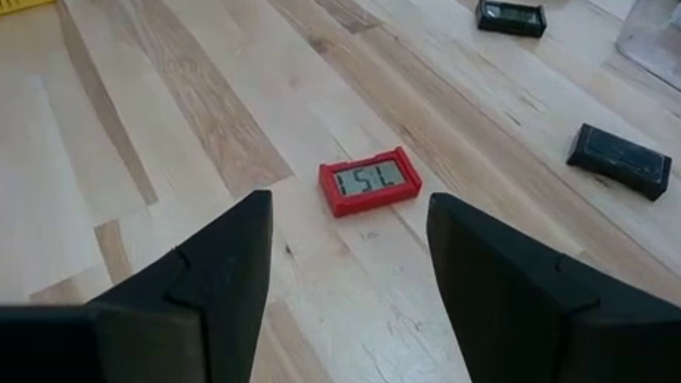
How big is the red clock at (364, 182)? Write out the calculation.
True span ≈ 6.2 cm
Endpoints: (325, 192), (413, 170)
Span in pixels = sqrt((413 - 325)^2 + (192 - 170)^2) = 91 px
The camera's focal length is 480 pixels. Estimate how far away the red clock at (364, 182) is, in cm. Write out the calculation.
Depth = focal length * true span / span in pixels = 480 * 6.2 / 91 = 32.7 cm
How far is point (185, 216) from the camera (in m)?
0.307
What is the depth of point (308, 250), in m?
0.294
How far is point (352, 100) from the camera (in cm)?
38.7
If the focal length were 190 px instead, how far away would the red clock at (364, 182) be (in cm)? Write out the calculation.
Depth = focal length * true span / span in pixels = 190 * 6.2 / 91 = 12.9 cm
